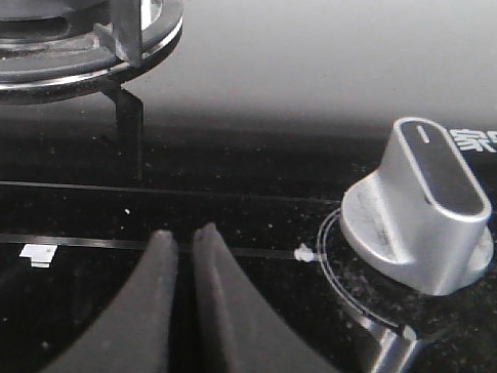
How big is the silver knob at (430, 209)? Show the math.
Physical size ≈ 4.0 cm
Opposite edges: (385, 274), (465, 160)
Size in the image = √((465 − 385)² + (274 − 160)²) = 139 px
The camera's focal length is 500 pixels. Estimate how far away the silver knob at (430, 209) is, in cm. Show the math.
Distance = focal length × physical size ÷ size in the image = 500 × 4.0 ÷ 139 = 14.4 cm
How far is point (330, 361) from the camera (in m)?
0.136
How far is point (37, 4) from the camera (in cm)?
26.8
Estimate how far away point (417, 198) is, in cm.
13.7
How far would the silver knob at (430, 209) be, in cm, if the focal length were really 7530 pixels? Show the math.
Distance = focal length × physical size ÷ size in the image = 7530 × 4.0 ÷ 139 = 216.7 cm
